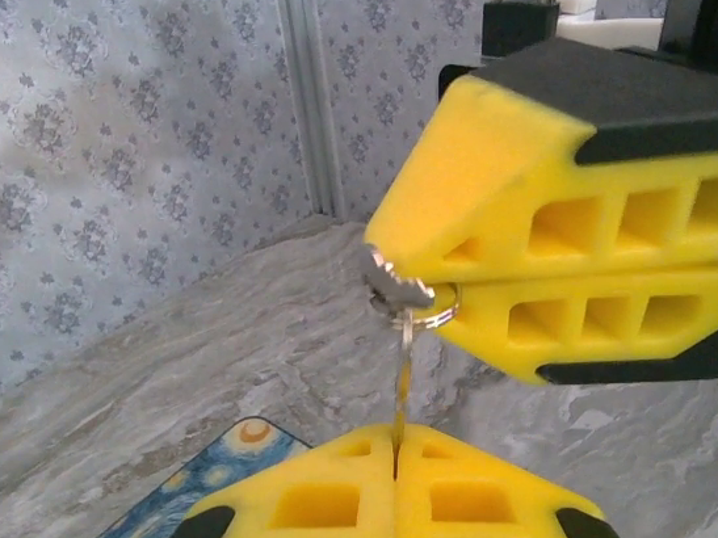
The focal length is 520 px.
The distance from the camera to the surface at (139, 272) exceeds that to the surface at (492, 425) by 23.6 centimetres.
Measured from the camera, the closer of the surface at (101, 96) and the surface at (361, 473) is the surface at (361, 473).
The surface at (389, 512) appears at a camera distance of 6.3 centimetres.
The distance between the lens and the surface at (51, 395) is 52.7 centimetres.
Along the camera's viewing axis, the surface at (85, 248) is 60.1 centimetres out.
